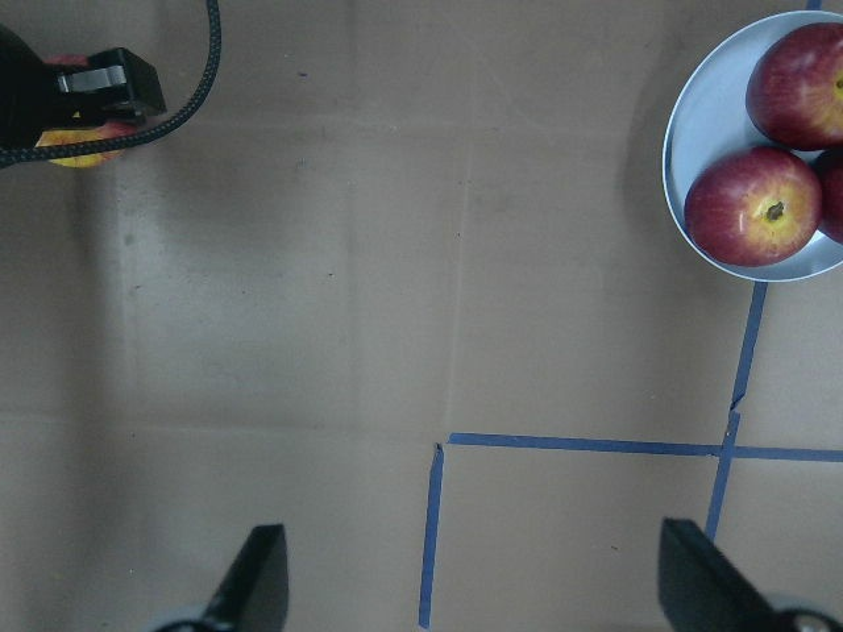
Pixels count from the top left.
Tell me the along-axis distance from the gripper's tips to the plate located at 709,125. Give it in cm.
28.8 cm.
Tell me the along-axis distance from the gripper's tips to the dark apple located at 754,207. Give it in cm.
23.6 cm.
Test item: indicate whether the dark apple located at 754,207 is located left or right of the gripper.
Right.
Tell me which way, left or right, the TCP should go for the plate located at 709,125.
Right.
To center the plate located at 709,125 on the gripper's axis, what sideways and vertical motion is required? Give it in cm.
18.5 cm to the right, 16.4 cm up.
